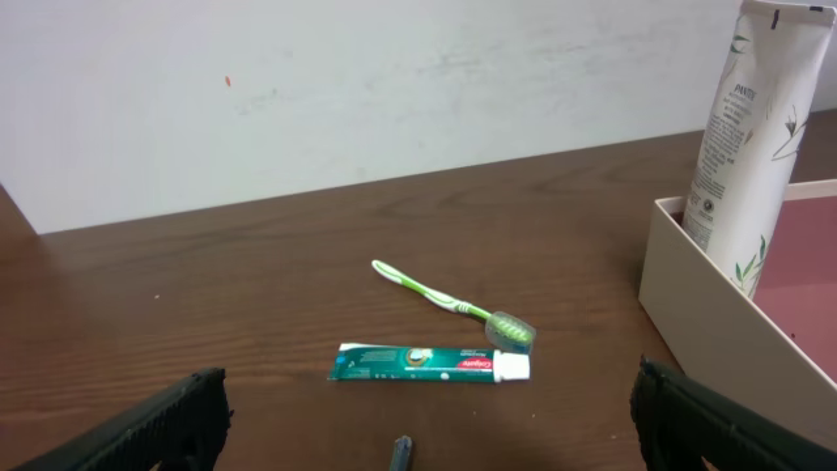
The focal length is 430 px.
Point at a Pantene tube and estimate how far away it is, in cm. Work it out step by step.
Pixel: (756, 123)
Endpoints: (707, 127), (795, 153)
Span in the image = √((795 − 707)² + (153 − 127)²) = 92 px
Actual span ≈ 4.8 cm
Depth = focal length × actual span ÷ span in the image = 430 × 4.8 ÷ 92 = 22.4 cm
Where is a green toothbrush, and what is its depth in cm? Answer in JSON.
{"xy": [510, 332], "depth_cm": 30.7}
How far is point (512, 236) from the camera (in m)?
0.450
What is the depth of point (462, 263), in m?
0.421
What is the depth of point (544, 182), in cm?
54.4
